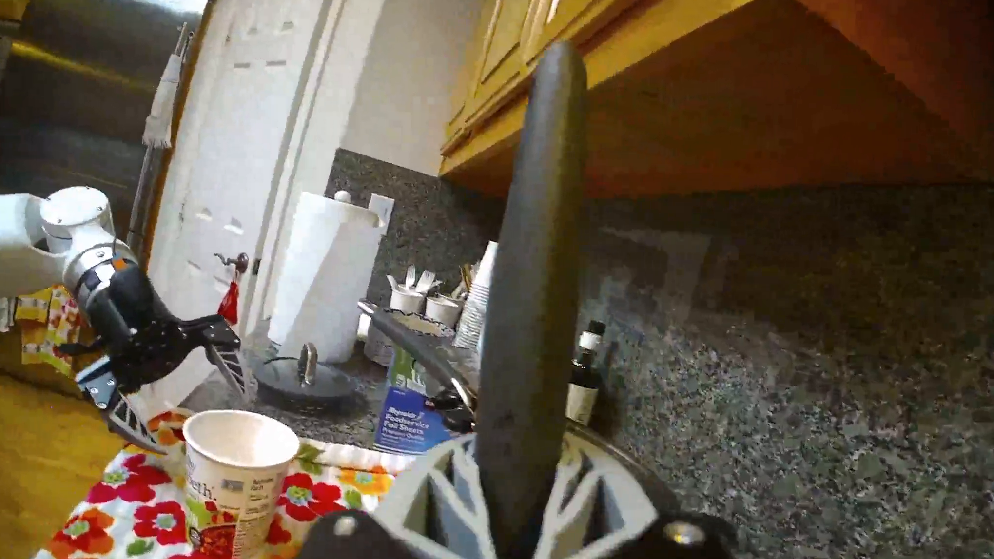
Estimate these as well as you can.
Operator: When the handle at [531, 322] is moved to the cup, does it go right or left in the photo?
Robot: left
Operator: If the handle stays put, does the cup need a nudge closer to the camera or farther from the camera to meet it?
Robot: closer
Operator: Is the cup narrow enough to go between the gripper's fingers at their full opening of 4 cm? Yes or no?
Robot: no
